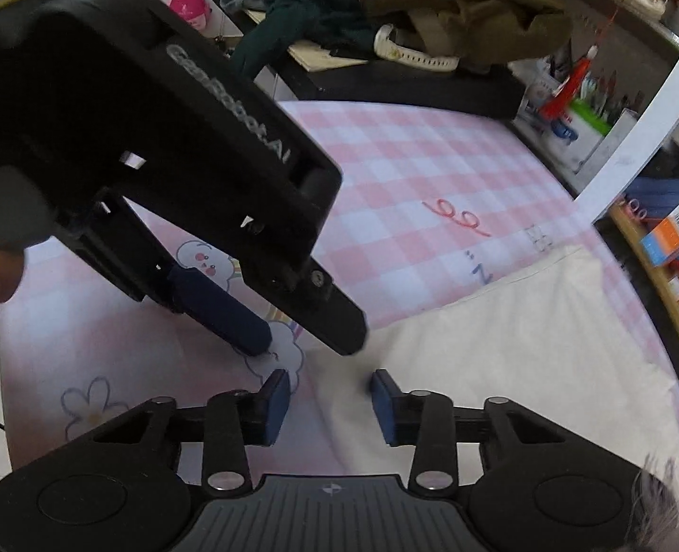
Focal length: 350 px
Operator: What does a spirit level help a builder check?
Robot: It helps check whether a surface is perfectly horizontal or vertical.
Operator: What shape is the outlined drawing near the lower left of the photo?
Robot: It is shaped like a flower with rounded petals.
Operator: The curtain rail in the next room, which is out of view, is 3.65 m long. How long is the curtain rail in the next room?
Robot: The curtain rail is 3.65 m long.
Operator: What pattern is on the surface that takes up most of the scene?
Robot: Pink and white checks with cartoon drawings
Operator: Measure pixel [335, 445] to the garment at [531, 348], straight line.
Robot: 16.1 cm
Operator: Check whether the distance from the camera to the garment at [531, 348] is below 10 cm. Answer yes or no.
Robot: No
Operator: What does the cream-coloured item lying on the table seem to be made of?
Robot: Fabric
